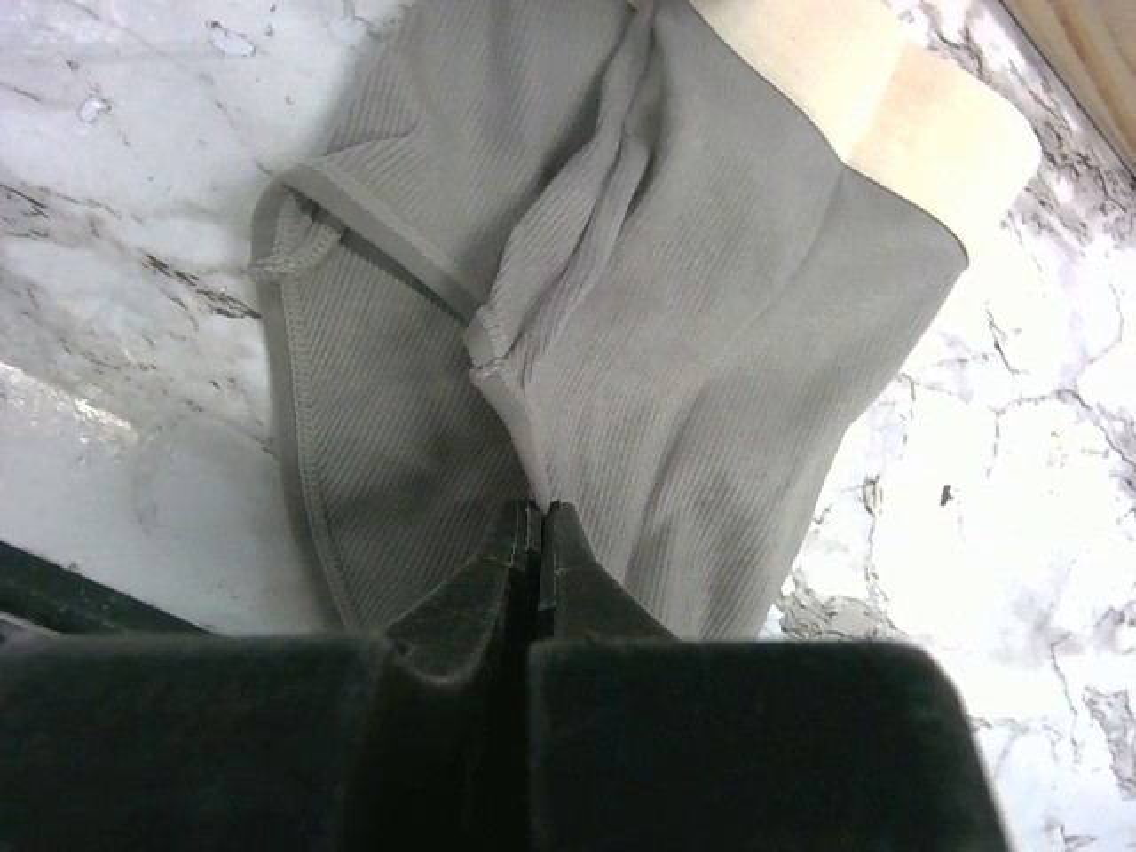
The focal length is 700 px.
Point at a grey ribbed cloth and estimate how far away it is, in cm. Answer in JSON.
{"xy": [565, 187], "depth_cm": 15.7}
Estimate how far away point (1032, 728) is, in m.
0.269
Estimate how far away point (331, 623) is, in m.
0.171
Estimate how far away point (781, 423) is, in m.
0.182
